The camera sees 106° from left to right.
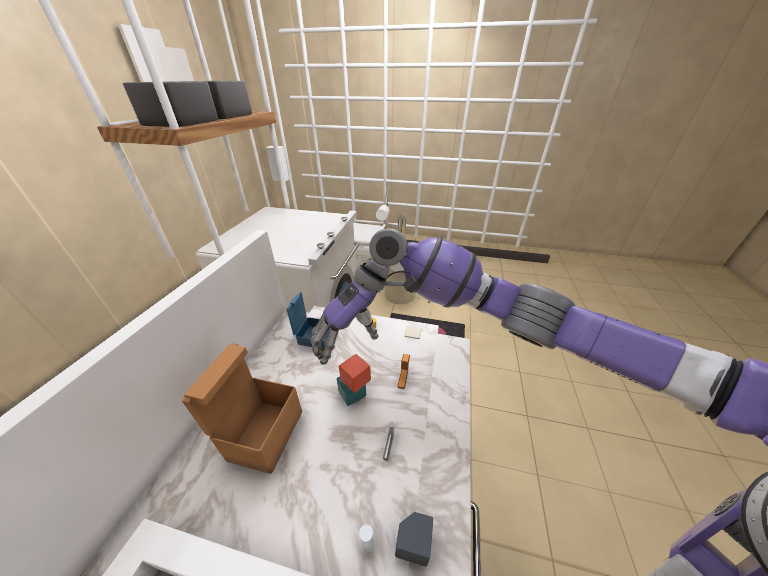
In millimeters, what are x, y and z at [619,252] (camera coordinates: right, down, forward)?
(2418, -364, 2977)

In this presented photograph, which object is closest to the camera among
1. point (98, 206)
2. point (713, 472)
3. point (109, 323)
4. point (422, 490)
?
point (422, 490)

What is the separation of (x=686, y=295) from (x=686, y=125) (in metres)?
1.371

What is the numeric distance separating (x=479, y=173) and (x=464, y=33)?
1.090 m

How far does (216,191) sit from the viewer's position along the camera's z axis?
2.696 m

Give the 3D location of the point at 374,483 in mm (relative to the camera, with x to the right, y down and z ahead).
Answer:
(-17, 356, 527)

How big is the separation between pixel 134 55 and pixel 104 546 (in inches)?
102.33

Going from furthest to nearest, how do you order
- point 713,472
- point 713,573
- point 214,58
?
point 214,58 > point 713,472 > point 713,573

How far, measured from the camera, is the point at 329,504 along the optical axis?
0.502m

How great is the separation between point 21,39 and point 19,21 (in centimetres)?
7.6

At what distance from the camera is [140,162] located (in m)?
2.013

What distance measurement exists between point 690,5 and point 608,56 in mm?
468

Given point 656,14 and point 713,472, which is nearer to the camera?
point 713,472

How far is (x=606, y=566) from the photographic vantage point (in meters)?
1.097

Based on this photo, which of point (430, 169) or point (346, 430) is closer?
point (346, 430)

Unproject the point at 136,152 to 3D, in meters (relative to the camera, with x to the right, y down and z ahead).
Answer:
(-1.690, -0.925, 1.979)

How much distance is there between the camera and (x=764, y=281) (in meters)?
2.463

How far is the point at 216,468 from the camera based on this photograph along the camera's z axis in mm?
548

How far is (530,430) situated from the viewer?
1.518 m

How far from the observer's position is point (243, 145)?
2.954 metres

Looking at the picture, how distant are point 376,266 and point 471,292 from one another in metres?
0.172

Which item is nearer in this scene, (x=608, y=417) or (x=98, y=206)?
(x=608, y=417)

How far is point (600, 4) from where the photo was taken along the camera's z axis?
2042 mm
